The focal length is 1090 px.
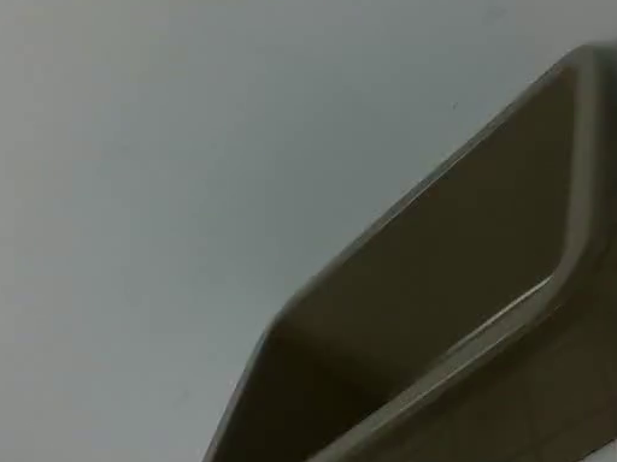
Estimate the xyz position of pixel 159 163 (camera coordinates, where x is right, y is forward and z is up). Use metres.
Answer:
(-0.092, 0.696, 0.042)

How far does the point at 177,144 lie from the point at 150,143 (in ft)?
0.056

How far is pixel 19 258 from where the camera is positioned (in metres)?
0.751

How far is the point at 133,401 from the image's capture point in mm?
803

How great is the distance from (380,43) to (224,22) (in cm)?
9.0

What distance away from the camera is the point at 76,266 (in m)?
0.748

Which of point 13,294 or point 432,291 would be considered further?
point 13,294

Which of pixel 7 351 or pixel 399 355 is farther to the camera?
pixel 7 351

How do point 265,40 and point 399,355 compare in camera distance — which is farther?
point 399,355

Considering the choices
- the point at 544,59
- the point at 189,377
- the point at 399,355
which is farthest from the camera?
the point at 189,377

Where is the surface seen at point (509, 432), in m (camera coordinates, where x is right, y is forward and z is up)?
(0.089, 0.476, -0.090)

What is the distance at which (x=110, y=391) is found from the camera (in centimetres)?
80.3

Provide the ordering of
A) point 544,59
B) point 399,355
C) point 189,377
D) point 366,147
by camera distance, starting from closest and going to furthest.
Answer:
point 544,59
point 366,147
point 399,355
point 189,377

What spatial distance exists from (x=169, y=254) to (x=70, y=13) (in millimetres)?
168

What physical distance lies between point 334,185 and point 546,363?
270 mm

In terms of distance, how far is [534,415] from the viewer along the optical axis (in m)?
0.464

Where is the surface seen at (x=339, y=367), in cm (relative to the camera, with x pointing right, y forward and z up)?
(2.0, 72.9, -9.1)

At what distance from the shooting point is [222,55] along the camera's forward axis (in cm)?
65.1

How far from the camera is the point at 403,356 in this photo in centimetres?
71.8

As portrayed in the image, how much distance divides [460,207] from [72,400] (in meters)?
0.336

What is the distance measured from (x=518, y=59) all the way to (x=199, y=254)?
0.818ft

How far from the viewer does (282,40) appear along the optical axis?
64.0cm

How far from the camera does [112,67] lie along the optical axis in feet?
2.187
